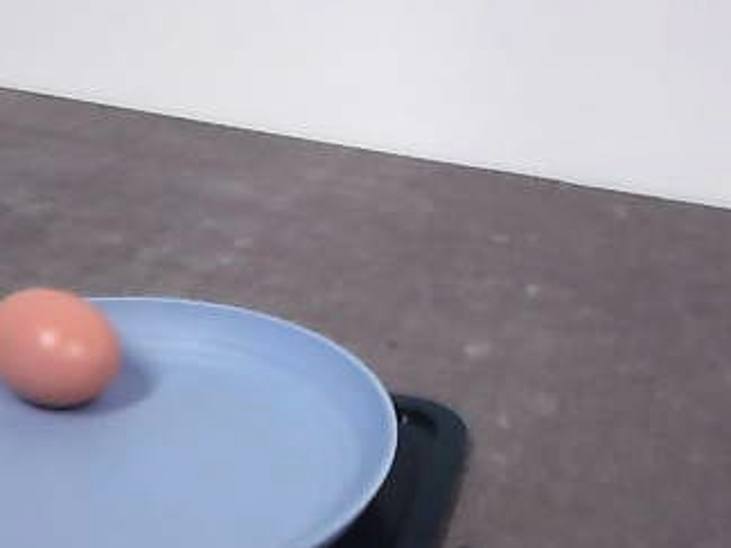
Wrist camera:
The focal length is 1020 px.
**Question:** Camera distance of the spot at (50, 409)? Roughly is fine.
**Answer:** 40 centimetres

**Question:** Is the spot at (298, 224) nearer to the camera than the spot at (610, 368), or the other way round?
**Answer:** The spot at (610, 368)

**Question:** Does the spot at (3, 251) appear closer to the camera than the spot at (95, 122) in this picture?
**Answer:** Yes

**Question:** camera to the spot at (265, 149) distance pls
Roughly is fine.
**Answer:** 74 centimetres

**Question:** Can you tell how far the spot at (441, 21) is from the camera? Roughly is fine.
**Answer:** 72 centimetres

